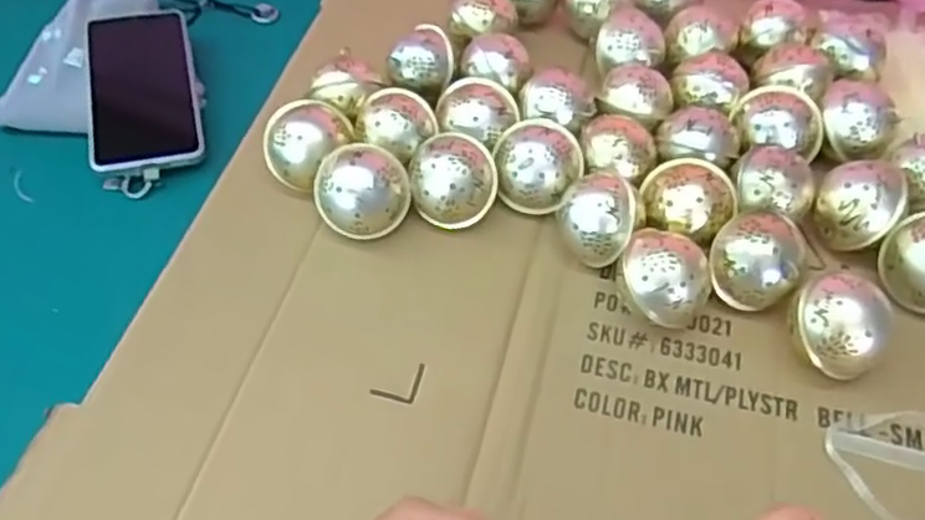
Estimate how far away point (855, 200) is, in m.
0.470
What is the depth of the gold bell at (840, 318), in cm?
44.7
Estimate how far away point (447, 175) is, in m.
0.501
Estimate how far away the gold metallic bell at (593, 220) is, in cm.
50.0
